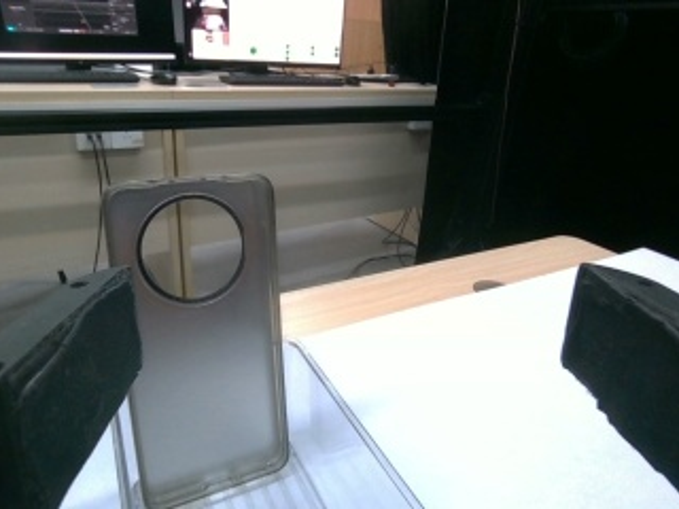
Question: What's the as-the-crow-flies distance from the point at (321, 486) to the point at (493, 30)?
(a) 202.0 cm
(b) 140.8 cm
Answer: (b) 140.8 cm

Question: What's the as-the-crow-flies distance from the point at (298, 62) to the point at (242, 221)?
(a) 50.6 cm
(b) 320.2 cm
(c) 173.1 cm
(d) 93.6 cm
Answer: (c) 173.1 cm

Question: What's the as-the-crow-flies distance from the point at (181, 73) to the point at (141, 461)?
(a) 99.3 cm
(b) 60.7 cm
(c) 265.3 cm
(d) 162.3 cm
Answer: (d) 162.3 cm

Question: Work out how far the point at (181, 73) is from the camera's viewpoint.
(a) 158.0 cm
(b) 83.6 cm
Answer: (a) 158.0 cm

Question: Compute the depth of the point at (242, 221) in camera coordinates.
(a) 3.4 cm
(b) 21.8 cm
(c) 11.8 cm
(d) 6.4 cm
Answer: (b) 21.8 cm

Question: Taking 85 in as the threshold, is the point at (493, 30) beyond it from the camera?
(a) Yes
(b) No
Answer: (b) No

